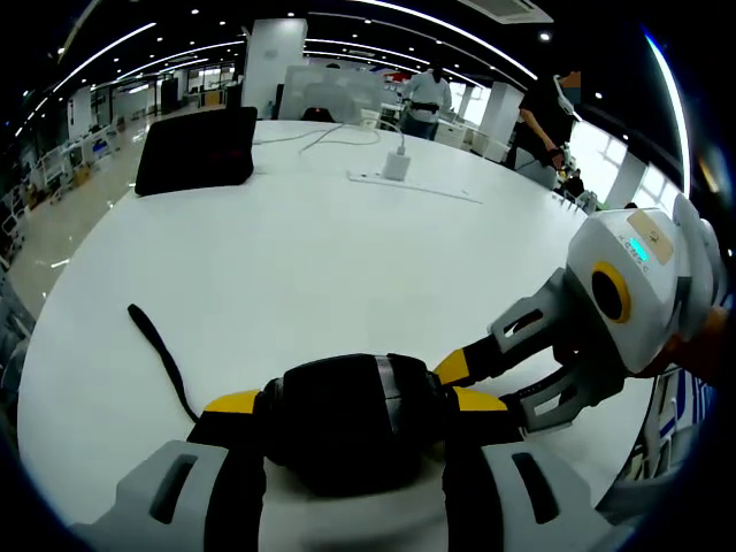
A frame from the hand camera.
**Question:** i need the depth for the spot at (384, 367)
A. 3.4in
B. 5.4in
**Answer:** A

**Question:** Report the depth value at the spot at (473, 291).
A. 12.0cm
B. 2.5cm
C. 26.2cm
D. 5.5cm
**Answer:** C

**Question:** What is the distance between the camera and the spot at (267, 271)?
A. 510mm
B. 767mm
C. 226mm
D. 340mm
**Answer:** C

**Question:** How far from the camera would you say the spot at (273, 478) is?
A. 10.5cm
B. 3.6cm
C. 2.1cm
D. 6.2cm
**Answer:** A

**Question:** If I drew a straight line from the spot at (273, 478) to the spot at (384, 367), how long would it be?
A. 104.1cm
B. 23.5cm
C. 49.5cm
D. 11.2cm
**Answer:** D

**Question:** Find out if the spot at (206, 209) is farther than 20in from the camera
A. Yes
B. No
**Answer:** B

